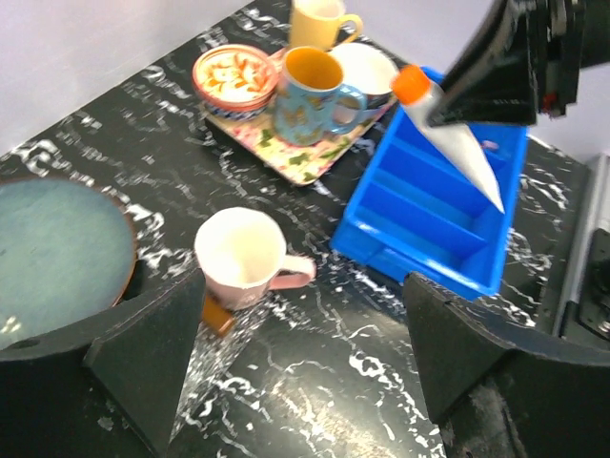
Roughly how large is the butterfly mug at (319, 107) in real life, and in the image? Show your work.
Real size ≈ 12.4 cm
Edge pixels: (316, 142), (326, 52)
Size in pixels = √((326 − 316)² + (142 − 52)²) = 91 px
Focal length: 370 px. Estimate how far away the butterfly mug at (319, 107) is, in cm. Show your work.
Depth = focal length × real size / size in pixels = 370 × 12.4 / 91 = 50.4 cm
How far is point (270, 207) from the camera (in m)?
0.515
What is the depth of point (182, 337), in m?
0.123
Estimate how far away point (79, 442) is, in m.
0.072
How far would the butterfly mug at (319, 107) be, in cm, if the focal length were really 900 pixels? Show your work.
Depth = focal length × real size / size in pixels = 900 × 12.4 / 91 = 122.6 cm
